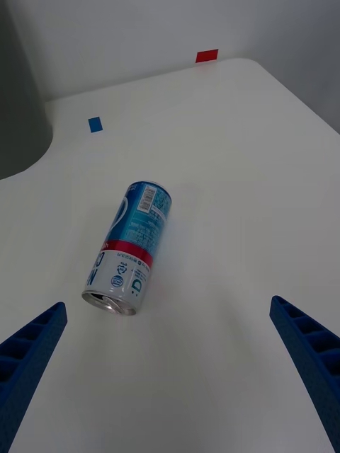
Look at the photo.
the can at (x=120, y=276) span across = 4.9 cm
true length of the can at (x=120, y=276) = 13.8 cm
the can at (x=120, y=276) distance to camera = 23.9 cm
